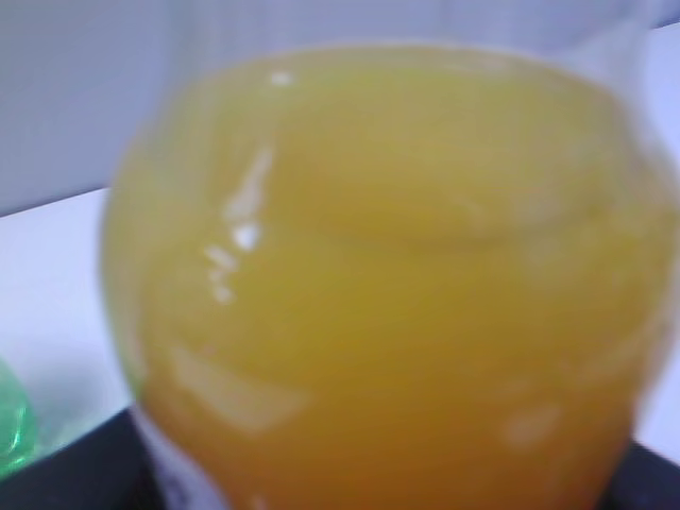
shallower of the surface at column 6, row 32 and the surface at column 644, row 476: surface at column 644, row 476
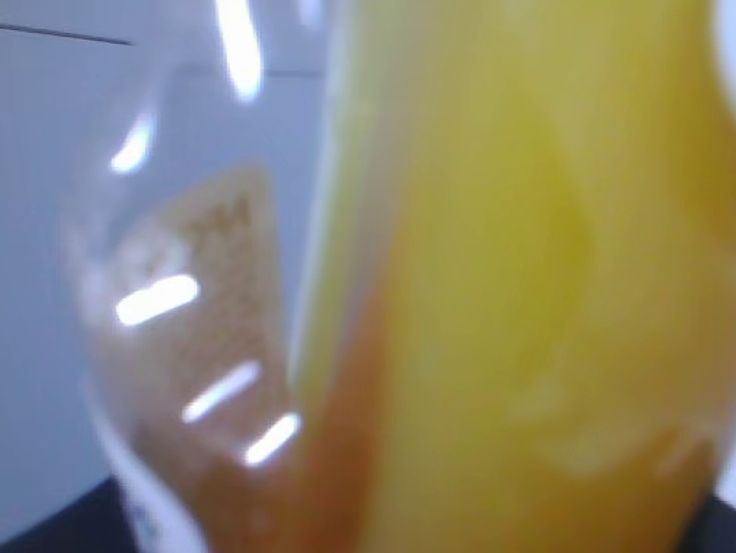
shallower of the surface at column 724, row 519 and the surface at column 86, row 474: surface at column 724, row 519
